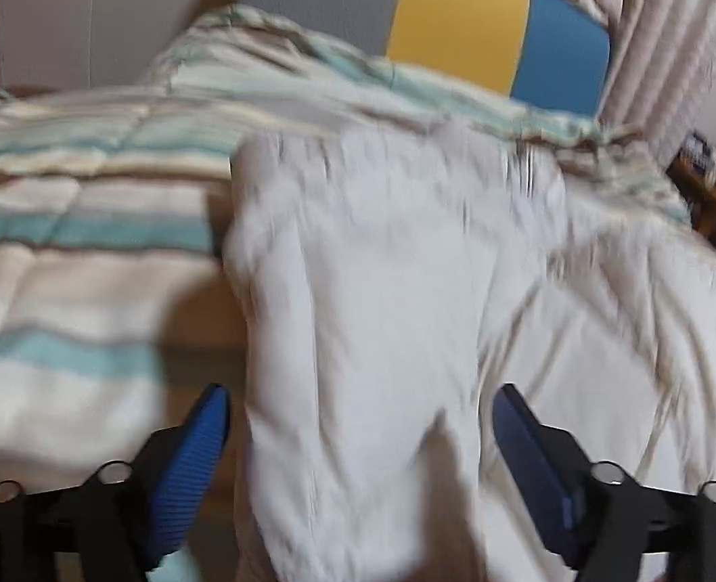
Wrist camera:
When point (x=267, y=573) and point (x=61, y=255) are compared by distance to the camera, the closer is point (x=267, y=573).
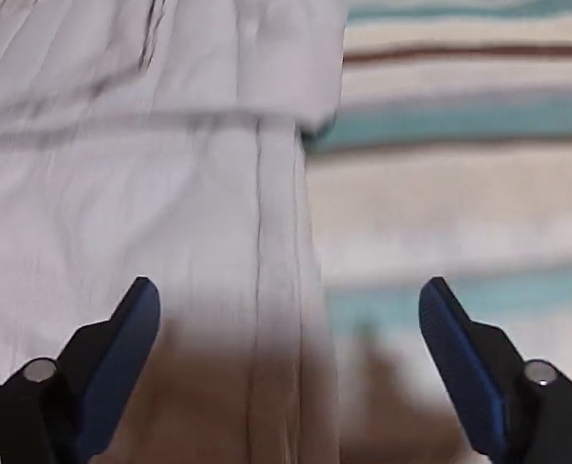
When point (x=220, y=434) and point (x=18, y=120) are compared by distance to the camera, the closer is point (x=220, y=434).
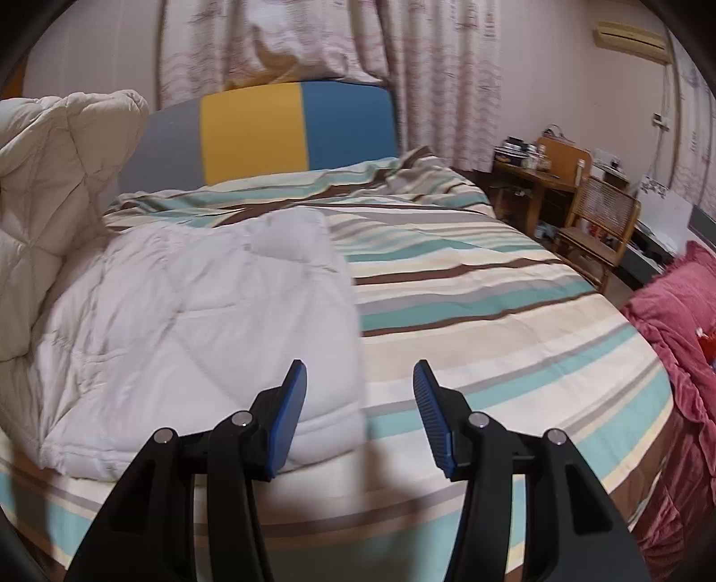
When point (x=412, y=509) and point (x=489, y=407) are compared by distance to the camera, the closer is point (x=412, y=509).
